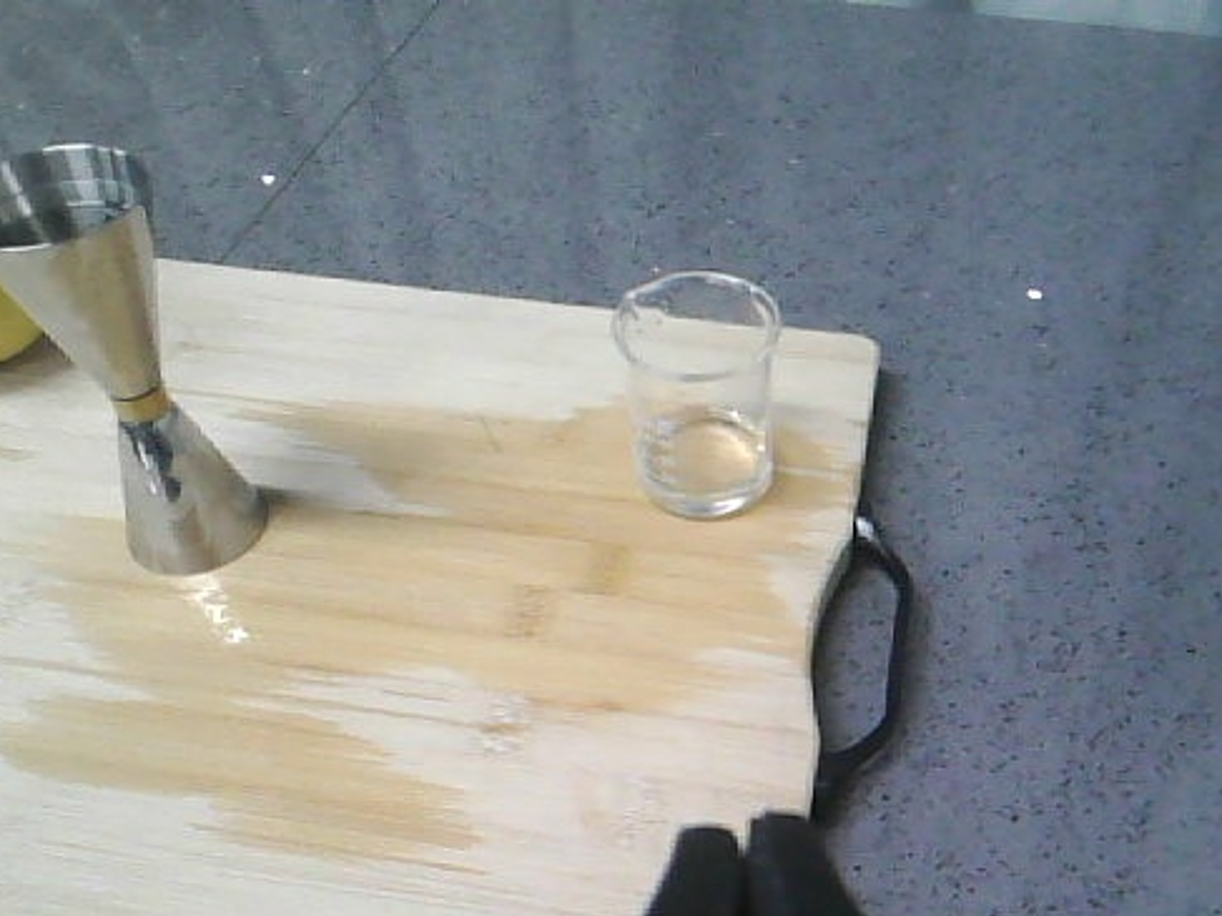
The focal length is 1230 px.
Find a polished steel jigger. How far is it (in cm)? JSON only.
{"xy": [124, 350], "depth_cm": 32.0}
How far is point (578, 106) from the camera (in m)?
0.591
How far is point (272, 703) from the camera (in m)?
0.337
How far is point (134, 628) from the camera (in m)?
0.354
